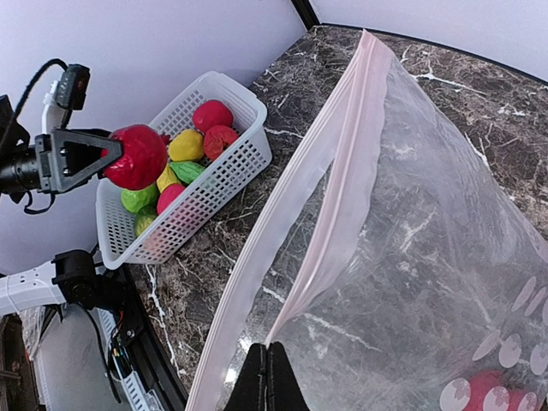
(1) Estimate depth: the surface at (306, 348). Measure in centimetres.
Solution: about 31.4 cm
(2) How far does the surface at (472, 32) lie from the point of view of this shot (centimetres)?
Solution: about 35.2 cm
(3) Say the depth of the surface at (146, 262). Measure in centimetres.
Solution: about 45.2 cm
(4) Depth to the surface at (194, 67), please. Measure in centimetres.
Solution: about 58.5 cm
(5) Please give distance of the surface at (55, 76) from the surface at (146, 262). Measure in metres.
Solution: about 0.401 m
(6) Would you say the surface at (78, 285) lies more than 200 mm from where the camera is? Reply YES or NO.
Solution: YES
